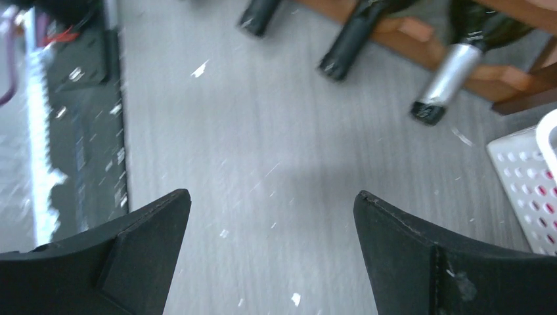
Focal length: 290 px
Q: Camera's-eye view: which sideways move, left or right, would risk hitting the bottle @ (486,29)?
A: Right.
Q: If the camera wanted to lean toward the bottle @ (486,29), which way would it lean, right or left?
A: Right.
